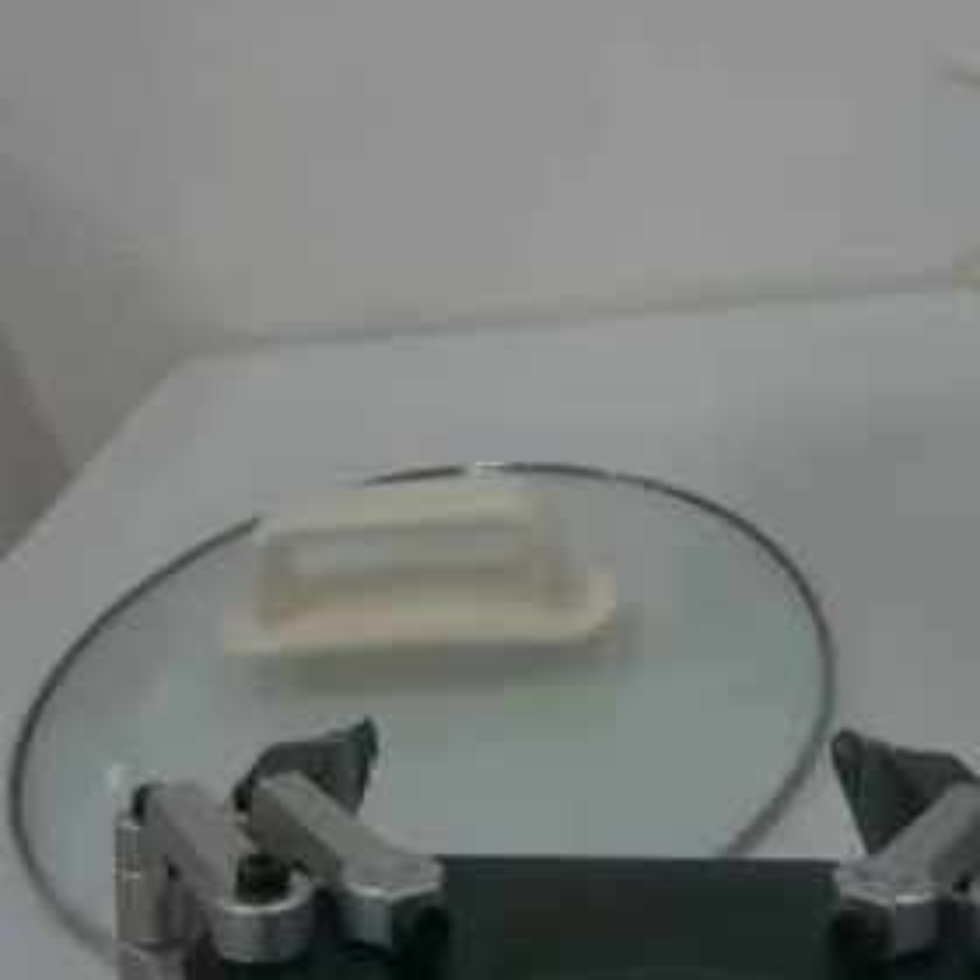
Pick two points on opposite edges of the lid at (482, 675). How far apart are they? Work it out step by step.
Actual size ≈ 28.9 cm
Edges: (17, 742), (825, 627)
Size in the image = √((825 − 17)² + (742 − 627)²) = 816 px
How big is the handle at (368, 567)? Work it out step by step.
Actual size ≈ 11.4 cm
Edges: (250, 573), (571, 557)
Size in the image = √((571 − 250)² + (573 − 557)²) = 321 px
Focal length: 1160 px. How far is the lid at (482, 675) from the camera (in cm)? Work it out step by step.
Distance = focal length × actual size / size in the image = 1160 × 28.9 / 816 = 41.1 cm
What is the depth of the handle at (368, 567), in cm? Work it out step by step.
Distance = focal length × actual size / size in the image = 1160 × 11.4 / 321 = 41.2 cm
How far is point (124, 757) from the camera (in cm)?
39.1
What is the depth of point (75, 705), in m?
0.421
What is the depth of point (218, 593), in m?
0.472
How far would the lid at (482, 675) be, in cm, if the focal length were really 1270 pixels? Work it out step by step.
Distance = focal length × actual size / size in the image = 1270 × 28.9 / 816 = 45.0 cm
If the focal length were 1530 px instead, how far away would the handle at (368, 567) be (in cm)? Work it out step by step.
Distance = focal length × actual size / size in the image = 1530 × 11.4 / 321 = 54.3 cm
